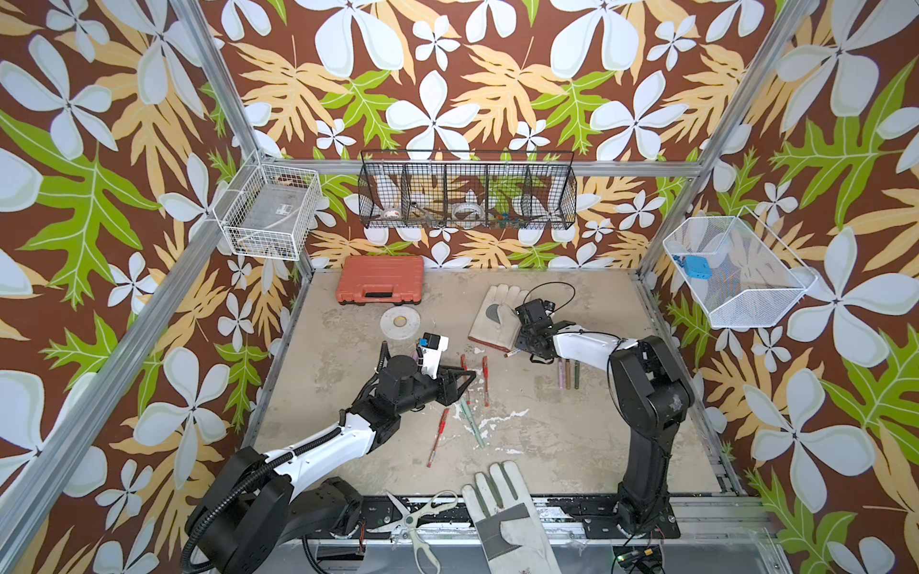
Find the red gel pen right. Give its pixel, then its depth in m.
(485, 370), 0.978 m
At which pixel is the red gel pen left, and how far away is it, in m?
(446, 413), 0.907 m
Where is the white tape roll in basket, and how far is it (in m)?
(467, 213), 1.100 m
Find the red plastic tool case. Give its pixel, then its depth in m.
(362, 280), 1.129 m
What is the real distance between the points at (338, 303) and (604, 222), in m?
0.886
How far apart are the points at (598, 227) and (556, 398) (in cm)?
57.0
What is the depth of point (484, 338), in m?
1.042
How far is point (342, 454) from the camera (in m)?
0.546
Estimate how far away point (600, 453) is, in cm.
85.1
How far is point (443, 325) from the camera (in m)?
1.084
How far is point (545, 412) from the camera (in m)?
0.912
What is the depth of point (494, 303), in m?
1.119
